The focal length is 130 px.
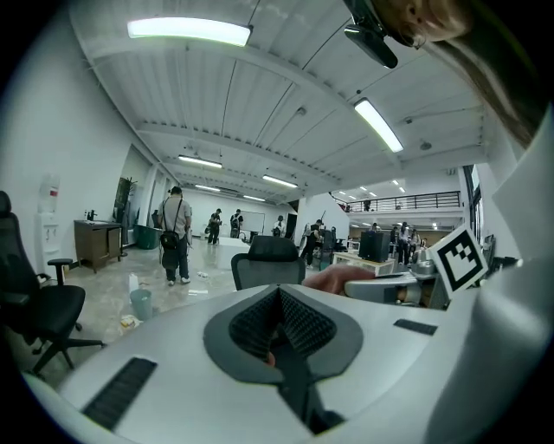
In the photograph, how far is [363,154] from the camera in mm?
2434

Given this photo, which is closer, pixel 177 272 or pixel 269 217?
pixel 177 272

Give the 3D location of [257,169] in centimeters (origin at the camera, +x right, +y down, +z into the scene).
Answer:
(-64.5, -170.3, 414.1)

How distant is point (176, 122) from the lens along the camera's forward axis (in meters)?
1.918

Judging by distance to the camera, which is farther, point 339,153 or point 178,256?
point 339,153

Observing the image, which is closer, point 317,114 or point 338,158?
point 317,114

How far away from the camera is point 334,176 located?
380.9 cm

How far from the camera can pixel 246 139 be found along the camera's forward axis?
2570 millimetres

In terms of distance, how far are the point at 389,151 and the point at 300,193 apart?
3.433 meters

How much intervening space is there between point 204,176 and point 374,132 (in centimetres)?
542.6

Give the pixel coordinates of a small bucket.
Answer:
(141, 303)

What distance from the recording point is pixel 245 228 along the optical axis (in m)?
4.983

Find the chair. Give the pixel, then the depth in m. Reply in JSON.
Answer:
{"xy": [270, 261], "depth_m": 0.852}

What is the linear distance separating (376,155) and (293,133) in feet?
6.255

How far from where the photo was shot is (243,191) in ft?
17.066

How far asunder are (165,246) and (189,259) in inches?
64.20

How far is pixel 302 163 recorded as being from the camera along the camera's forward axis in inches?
131.88

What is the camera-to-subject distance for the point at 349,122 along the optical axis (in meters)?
1.694

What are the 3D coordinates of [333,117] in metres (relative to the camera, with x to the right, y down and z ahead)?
(0.905, -1.657, 1.680)
